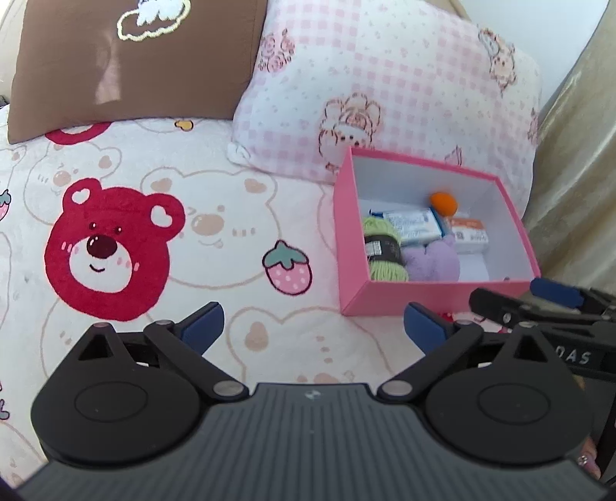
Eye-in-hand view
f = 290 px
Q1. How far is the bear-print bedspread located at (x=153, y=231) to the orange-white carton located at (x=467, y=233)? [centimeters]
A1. Around 50.3cm, point to point.

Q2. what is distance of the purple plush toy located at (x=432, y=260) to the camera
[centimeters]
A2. Approximately 39.7cm.

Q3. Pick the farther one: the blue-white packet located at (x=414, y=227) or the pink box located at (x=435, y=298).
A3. The farther one is the blue-white packet.

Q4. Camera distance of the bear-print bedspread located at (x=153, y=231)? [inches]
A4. The depth is 14.8in.

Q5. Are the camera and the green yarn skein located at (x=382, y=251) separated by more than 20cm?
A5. Yes

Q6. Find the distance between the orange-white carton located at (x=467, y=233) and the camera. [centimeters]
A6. The depth is 44.6cm.

